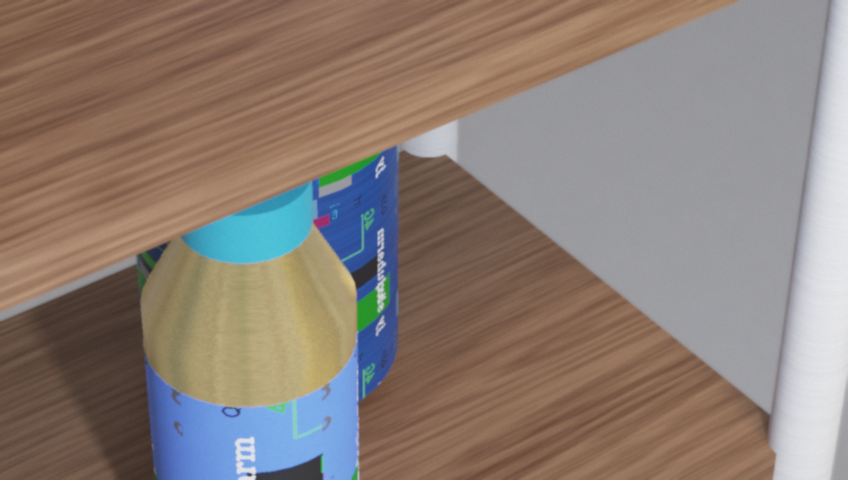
What is the depth value of the surface at column 733, row 150? Measure in cm. No need to be exact. Tell me briefly. Its depth is about 246 cm.
How far back from the lens is the bottle at column 253, row 350? Measure in cm. No need to be exact. Tell me briefly. It's 51 cm away.
what depth is the surface at column 665, row 262 at
Measure in cm. No need to be exact. Tell me briefly. The depth is 231 cm.
Next: the surface at column 362, row 419 or the surface at column 687, row 211, which is closer to the camera? Tell me briefly. The surface at column 362, row 419 is closer to the camera.
How far is the surface at column 825, row 290 from the bottle at column 253, row 350? Measure in cm. No need to be exact. Tell me briefly. Roughly 15 cm in a straight line.
Depth of the surface at column 825, row 290 from the viewer? Measure in cm. No need to be exact. Tell me briefly. 57 cm.
